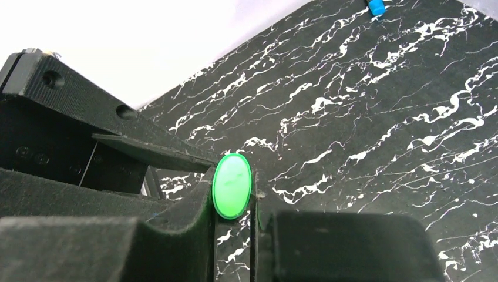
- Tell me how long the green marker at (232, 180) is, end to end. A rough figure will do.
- ~3 cm
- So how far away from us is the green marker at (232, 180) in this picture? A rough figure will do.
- ~11 cm
